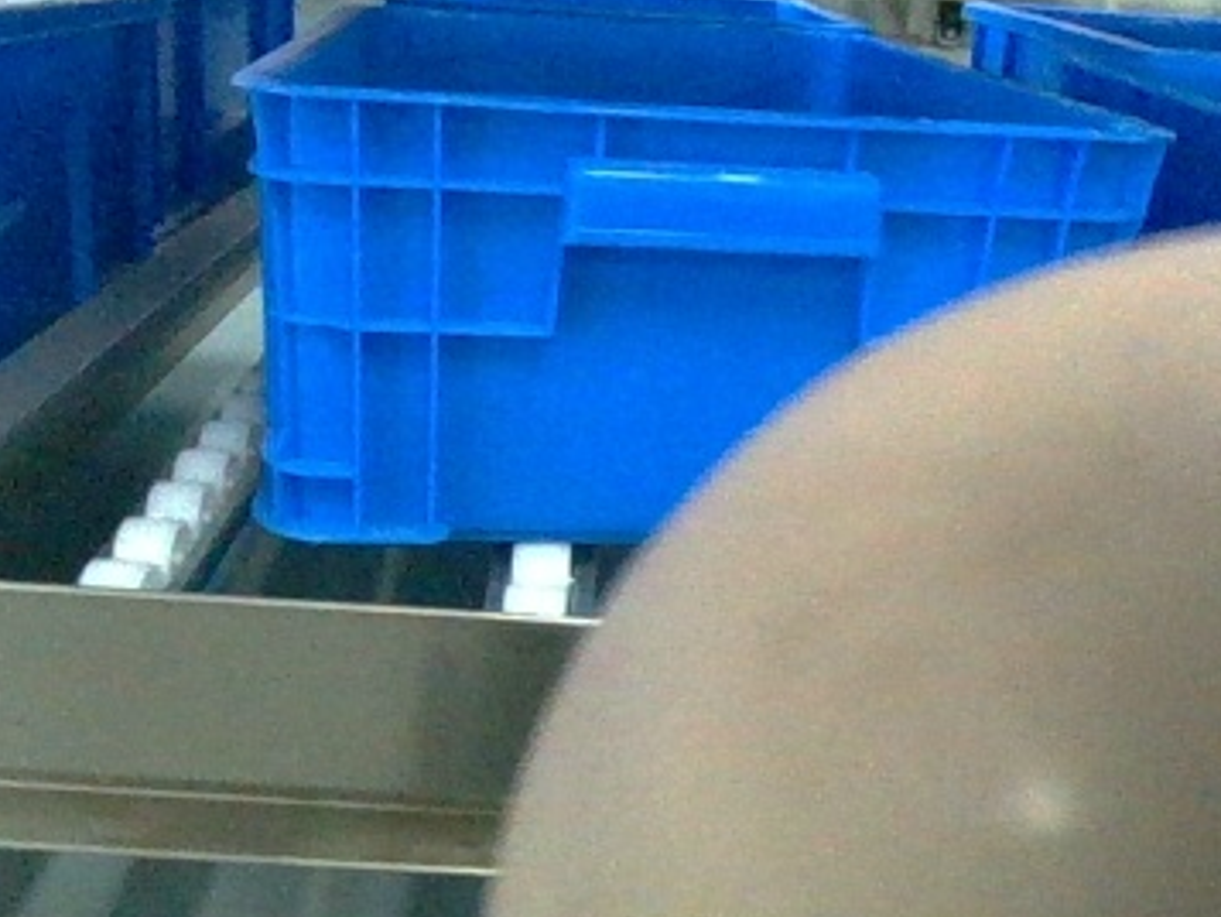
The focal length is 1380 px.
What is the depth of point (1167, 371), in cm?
7.1
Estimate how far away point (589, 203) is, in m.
0.44
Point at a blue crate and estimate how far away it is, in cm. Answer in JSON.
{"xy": [572, 241], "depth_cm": 43.9}
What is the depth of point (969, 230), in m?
0.50
